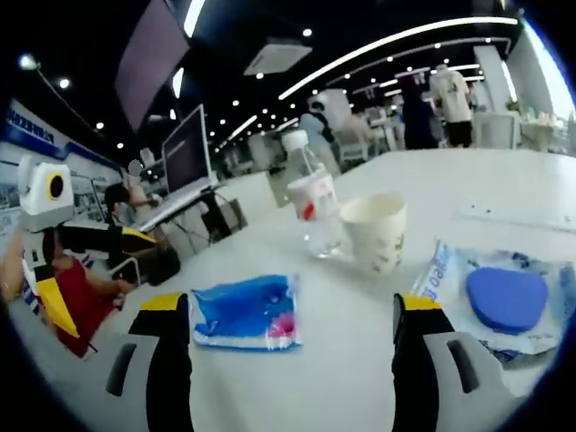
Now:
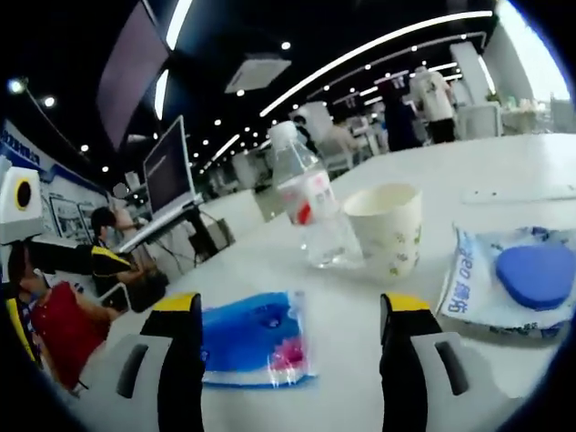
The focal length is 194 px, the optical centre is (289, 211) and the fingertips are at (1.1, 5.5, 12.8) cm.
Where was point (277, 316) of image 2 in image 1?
[278, 294]
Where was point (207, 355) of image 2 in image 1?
[217, 323]
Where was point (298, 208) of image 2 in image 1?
[304, 206]
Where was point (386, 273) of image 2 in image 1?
[369, 269]
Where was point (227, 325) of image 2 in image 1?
[235, 299]
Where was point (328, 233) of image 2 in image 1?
[328, 229]
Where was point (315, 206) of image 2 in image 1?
[318, 206]
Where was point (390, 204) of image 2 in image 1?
[378, 214]
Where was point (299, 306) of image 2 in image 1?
[295, 288]
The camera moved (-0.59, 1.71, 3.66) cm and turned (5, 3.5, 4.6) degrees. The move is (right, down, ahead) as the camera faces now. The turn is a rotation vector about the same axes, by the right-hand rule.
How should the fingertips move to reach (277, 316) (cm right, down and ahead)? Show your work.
Match in image 1: (278, 294)
Lens distortion: too large to triangulate
Estimated depth ≈ 13.4 cm
Right of the camera ≈ -1.0 cm
Down from the camera ≈ 8.2 cm
Offset = (right, down, depth) − fingertips = (-1.0, 8.2, 13.4) − (1.1, 5.5, 12.8) = (-2.1, 2.7, 0.6) cm
If I closed now, would that point be between the fingertips? no
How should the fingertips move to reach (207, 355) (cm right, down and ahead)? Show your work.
Match in image 1: (217, 323)
Lens distortion: too large to triangulate
Estimated depth ≈ 13.6 cm
Right of the camera ≈ -8.0 cm
Down from the camera ≈ 13.9 cm
Offset = (right, down, depth) − fingertips = (-8.0, 13.9, 13.6) − (1.1, 5.5, 12.8) = (-9.1, 8.4, 0.8) cm
If I closed now, would that point be between the fingertips? no
